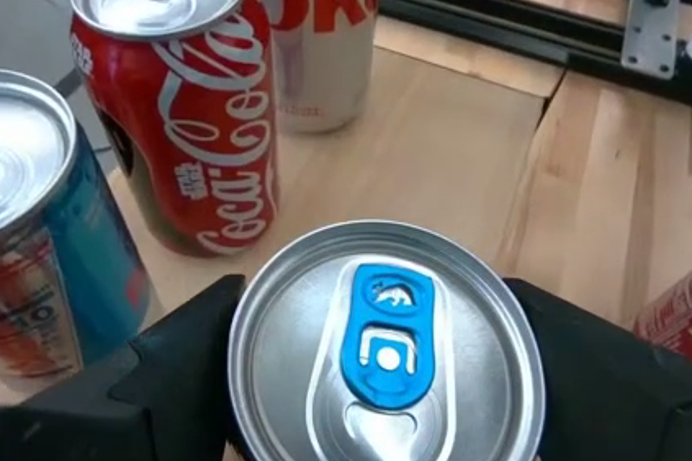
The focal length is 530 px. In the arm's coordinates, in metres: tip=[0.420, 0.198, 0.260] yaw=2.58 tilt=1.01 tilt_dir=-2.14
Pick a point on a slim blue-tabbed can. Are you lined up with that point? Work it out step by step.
Slim blue-tabbed can: pixel (388, 358)
Spot straight below the gripper: (374, 300)
Error right in the picture ≈ 0.000 m
Error up in the picture ≈ -0.019 m
Picture right, in the arm's axes = (cos(yaw), sin(yaw)) = (cos(2.58), sin(2.58)) = (-0.846, 0.533)
Picture up, in the arm's axes = (-sin(yaw), cos(yaw)) = (-0.533, -0.846)
Move = error right · picture right + error up · picture up = 0.000 · (-0.846, 0.533) + (-0.019) · (-0.533, -0.846) = (0.010, 0.016) m
Goal = tip + move = (0.420, 0.198) + (0.010, 0.016) = (0.430, 0.214) m
Length of the move = √(0.010² + 0.016²) = 0.019 m
Lined up (within 0.02 m)? 0.019 < 0.02, so yes
